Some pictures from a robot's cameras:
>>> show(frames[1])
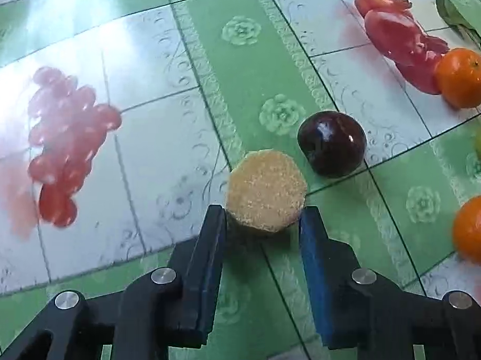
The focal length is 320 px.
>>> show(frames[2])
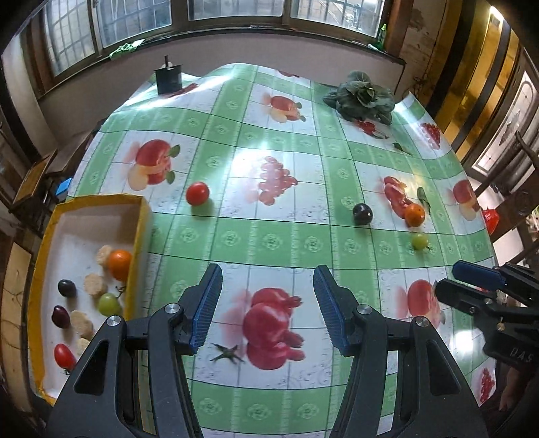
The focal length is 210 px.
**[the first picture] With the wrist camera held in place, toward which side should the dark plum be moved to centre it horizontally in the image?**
Left.

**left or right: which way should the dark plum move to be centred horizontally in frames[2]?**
Left.

